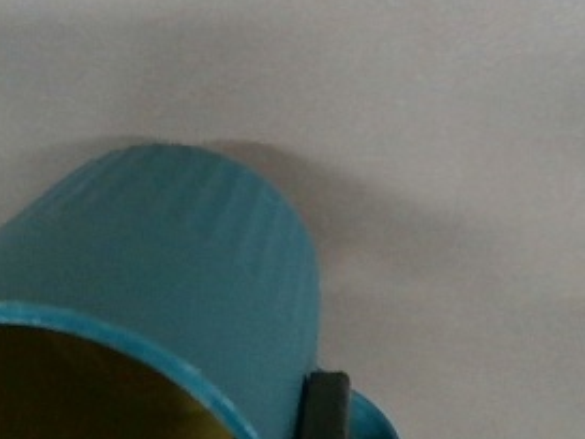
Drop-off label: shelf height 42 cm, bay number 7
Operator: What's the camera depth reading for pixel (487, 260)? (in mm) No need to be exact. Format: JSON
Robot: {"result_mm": 236}
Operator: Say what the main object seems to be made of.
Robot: Hard plastic or ceramic
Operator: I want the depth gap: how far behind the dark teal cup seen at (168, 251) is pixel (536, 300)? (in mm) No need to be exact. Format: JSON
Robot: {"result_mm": 83}
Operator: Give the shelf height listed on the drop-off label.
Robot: The shelf height is 42 cm.
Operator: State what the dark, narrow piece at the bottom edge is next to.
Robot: It is next to the side of the blue cup.
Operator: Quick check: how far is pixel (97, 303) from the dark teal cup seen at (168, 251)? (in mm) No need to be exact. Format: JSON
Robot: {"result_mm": 27}
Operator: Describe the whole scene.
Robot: A teal-blue cup with faint ridges is seen close up against a plain, pale greyish surface, with its dark opening at the lower left. A dark, narrow piece, probably a gripper finger, and a small curved bit of blue show at the bottom edge. The picture is dim and slightly blurry, with soft shadows around the cup.
